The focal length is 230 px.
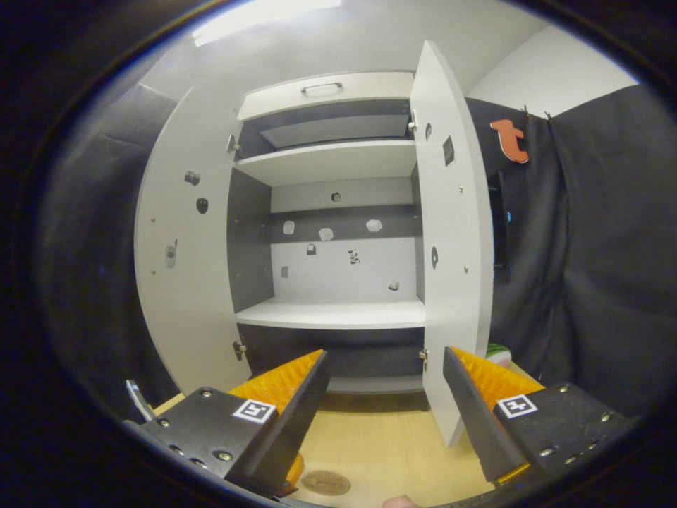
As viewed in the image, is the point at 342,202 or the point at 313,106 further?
the point at 342,202

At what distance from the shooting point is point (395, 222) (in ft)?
2.204

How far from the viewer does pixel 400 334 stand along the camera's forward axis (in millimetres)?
717

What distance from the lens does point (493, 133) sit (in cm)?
68.8

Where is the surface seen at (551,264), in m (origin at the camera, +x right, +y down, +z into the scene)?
(0.917, 0.045, 0.658)

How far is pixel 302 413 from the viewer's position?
8.5 cm

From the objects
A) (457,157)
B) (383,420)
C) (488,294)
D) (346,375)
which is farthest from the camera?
(346,375)

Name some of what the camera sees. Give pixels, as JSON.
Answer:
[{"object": "coaster", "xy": [325, 482]}]

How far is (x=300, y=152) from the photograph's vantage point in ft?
1.578

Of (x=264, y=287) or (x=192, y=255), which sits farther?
(x=264, y=287)

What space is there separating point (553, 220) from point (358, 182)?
0.870 m

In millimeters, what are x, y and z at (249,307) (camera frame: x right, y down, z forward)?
(-259, 168, 591)

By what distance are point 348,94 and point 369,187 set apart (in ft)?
1.115

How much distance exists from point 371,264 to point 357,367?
0.385m

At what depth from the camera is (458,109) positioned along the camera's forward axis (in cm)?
17.7

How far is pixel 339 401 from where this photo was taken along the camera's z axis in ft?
1.835

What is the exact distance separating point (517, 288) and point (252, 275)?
99.0 centimetres

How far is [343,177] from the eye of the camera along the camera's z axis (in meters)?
0.671
